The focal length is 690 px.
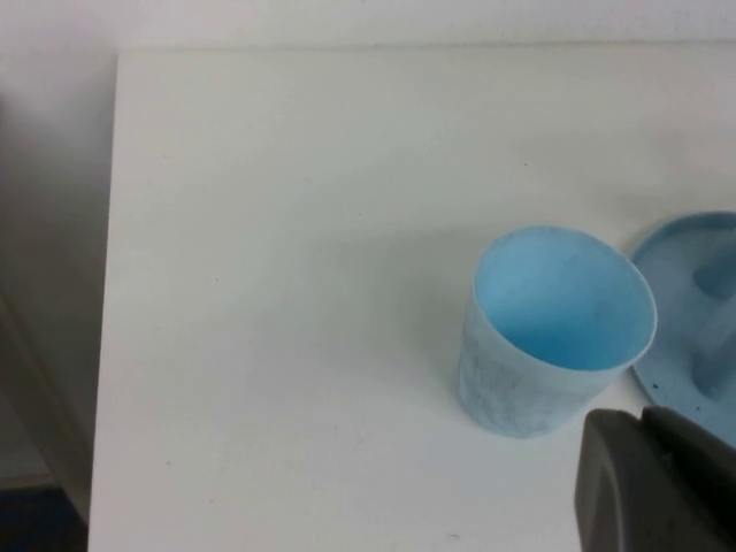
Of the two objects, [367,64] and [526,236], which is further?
[367,64]

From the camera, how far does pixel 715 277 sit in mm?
434

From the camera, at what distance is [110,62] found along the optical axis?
1.712 feet

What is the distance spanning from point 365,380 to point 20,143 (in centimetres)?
36.9

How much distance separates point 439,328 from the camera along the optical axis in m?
0.412

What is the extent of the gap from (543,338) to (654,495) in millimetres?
287

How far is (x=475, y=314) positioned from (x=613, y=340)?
6.8cm

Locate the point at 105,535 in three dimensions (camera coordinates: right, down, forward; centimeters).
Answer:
(-11.8, 11.4, 32.0)

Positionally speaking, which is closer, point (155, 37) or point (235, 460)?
point (235, 460)

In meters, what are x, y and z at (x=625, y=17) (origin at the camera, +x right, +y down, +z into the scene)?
(0.219, -0.225, 0.588)

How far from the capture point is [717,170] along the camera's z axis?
0.532 metres

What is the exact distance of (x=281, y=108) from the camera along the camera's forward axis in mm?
522

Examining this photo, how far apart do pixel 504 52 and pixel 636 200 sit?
185 millimetres

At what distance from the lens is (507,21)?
568 mm

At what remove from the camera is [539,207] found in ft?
1.595

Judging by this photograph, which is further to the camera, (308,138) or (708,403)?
(308,138)

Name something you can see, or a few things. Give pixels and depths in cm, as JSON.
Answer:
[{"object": "light blue cup", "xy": [552, 335], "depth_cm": 35.9}]

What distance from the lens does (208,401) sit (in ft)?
1.204
